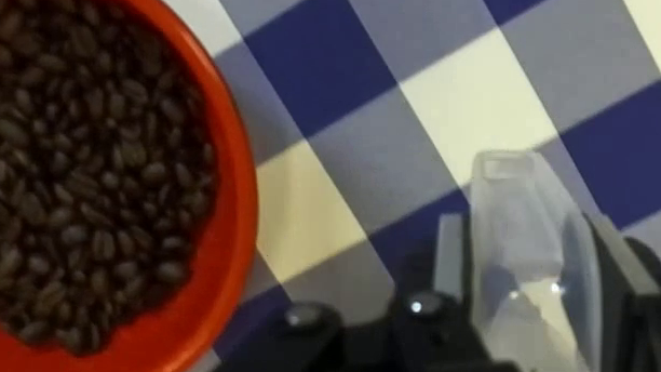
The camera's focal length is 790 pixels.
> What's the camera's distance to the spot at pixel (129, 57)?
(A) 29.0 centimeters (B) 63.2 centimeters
(A) 29.0 centimeters
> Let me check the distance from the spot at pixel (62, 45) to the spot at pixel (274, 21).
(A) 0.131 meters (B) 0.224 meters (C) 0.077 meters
(C) 0.077 meters
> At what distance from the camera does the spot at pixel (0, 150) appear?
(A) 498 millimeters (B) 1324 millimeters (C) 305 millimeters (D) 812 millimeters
(C) 305 millimeters
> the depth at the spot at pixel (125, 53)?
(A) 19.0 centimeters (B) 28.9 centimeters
(B) 28.9 centimeters
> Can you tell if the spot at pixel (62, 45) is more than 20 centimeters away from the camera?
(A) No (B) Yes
(B) Yes
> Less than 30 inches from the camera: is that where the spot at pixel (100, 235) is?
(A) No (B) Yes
(B) Yes
